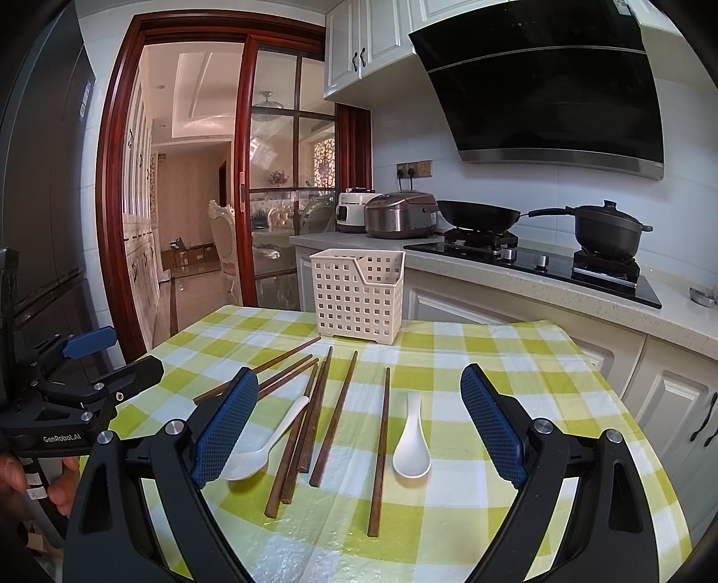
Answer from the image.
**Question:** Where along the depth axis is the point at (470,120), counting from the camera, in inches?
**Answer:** 35.4 in

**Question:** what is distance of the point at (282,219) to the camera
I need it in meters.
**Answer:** 1.552 m

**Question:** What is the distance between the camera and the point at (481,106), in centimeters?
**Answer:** 81.4 cm

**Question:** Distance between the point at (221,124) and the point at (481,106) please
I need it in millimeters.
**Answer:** 4625 mm

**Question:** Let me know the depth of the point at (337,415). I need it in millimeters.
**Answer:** 299 mm

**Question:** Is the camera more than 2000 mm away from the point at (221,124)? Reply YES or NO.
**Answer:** YES

